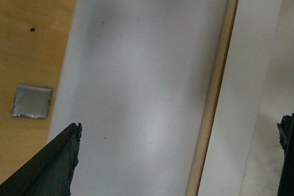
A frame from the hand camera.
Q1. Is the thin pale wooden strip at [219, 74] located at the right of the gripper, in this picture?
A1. yes

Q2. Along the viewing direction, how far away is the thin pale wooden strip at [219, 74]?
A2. 27 cm

